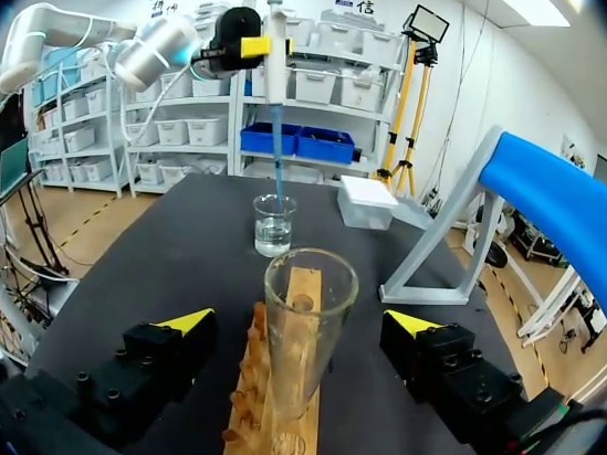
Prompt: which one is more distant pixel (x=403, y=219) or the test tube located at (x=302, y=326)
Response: Pixel (x=403, y=219).

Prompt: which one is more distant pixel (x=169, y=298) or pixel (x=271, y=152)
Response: Pixel (x=271, y=152).

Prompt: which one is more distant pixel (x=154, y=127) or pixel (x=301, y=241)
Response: Pixel (x=154, y=127).

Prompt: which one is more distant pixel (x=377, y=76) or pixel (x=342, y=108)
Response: Pixel (x=342, y=108).

